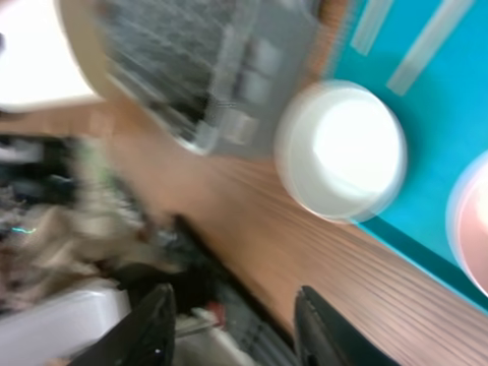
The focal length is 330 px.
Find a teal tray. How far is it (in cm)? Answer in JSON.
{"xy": [481, 98], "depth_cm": 24.6}
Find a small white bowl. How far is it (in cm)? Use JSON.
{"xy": [341, 141], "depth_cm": 33.0}
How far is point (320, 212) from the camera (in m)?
0.307
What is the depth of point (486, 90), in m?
0.243
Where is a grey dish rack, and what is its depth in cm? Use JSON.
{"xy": [207, 55], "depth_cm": 44.6}
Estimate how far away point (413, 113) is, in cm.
28.3
